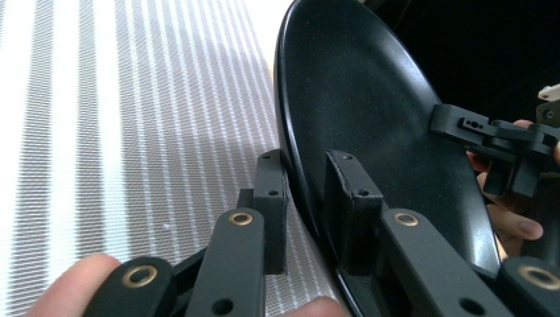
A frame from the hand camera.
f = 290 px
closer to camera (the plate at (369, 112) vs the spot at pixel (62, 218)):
the spot at pixel (62, 218)
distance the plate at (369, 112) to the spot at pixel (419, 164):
57 millimeters
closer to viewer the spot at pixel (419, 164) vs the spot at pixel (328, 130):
the spot at pixel (328, 130)
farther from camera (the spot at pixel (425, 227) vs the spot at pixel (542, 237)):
the spot at pixel (542, 237)
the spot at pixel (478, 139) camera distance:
221 millimeters
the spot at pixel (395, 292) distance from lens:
67 millimeters
